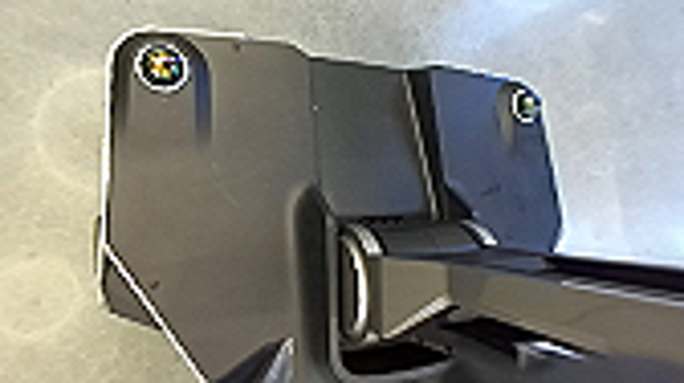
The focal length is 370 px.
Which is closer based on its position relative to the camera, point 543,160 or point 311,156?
point 311,156

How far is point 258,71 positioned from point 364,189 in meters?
0.206

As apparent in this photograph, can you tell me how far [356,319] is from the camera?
0.370 m

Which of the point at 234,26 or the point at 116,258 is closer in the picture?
the point at 116,258

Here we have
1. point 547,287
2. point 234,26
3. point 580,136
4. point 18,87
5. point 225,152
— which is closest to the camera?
point 547,287

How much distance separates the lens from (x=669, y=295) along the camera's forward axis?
0.204 m

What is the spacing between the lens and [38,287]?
61.3cm

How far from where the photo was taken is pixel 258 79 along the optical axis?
0.448 meters

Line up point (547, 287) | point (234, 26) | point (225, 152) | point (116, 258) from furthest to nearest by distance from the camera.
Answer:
point (234, 26) → point (225, 152) → point (116, 258) → point (547, 287)

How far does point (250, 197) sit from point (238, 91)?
0.127 meters

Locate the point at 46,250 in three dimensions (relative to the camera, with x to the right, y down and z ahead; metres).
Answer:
(-0.490, 0.098, 0.612)

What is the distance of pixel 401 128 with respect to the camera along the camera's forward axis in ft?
1.867

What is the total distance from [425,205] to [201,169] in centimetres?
31.6

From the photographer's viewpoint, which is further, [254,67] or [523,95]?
[523,95]

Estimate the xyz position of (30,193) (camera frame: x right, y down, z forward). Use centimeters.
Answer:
(-51.0, 0.3, 60.5)

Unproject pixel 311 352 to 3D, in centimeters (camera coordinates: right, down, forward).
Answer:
(-3.3, 17.4, 39.9)

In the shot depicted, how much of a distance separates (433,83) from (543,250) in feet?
1.035

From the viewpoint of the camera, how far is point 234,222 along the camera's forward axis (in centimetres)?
40.8

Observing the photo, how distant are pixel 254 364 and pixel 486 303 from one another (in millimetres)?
212

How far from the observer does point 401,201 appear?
53.6cm

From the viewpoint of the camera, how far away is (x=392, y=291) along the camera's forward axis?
0.347 m

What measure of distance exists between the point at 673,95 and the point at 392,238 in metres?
1.437

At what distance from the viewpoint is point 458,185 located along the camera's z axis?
0.541 meters
